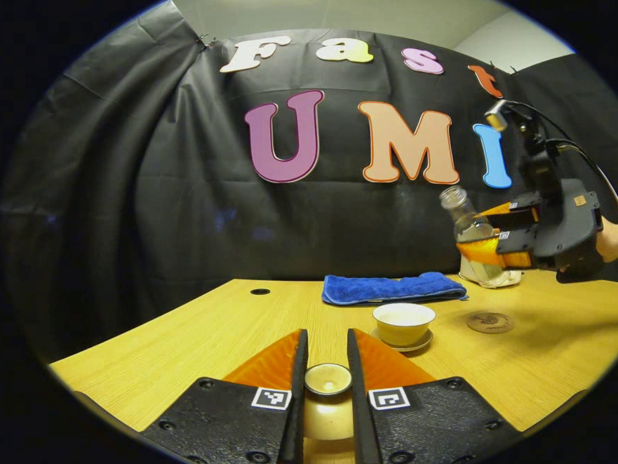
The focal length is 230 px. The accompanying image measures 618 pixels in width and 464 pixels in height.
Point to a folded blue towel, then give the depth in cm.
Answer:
[393, 288], 44.4 cm

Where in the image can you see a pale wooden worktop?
(209,328)

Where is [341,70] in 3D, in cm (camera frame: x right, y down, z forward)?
(10.1, -67.2, 61.3)

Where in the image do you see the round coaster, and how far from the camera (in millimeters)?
[489, 322], 253 millimeters

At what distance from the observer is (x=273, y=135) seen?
623 mm

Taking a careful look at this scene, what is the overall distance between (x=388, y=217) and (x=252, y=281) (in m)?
0.483

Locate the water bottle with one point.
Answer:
(470, 228)

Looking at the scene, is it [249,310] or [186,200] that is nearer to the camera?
[249,310]

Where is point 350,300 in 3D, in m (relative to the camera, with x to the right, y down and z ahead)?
(0.085, 0.162, 0.444)

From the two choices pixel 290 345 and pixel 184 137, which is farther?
pixel 184 137

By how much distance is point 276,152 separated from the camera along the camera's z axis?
632 millimetres

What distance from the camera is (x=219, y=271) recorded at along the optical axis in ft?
2.264

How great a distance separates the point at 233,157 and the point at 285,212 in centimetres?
27.2

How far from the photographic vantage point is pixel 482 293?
0.417 metres

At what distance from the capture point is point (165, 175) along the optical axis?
58.9 cm

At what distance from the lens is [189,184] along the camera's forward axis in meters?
0.637

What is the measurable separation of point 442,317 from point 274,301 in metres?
0.362

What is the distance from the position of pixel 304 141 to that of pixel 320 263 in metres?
0.411

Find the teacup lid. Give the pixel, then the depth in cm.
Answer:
[328, 378], 9.1 cm

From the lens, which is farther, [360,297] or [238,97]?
[238,97]

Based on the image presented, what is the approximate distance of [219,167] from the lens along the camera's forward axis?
66.4cm

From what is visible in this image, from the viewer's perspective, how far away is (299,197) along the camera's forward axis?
0.656 metres
